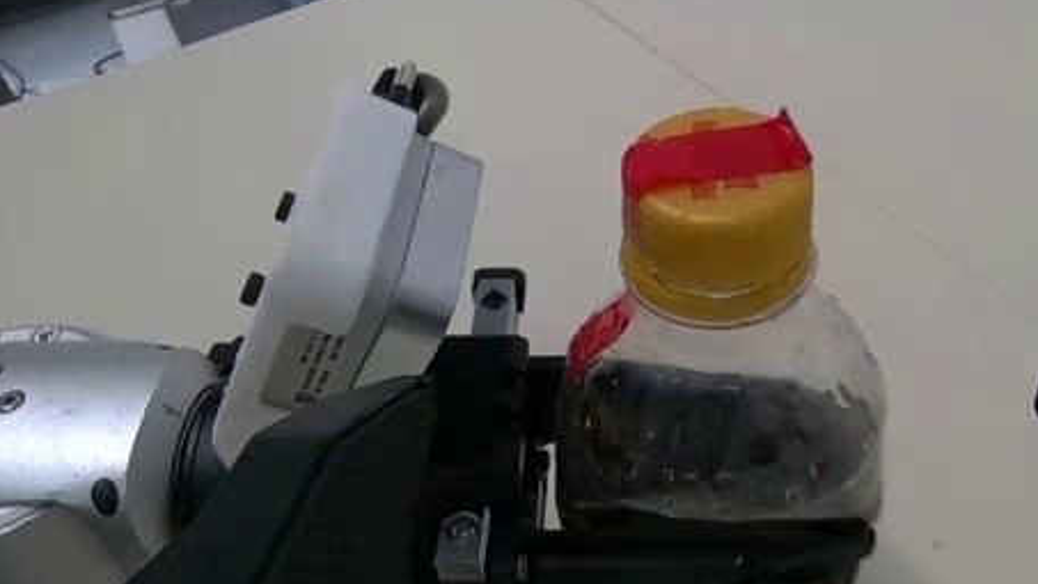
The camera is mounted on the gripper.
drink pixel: [716, 431]
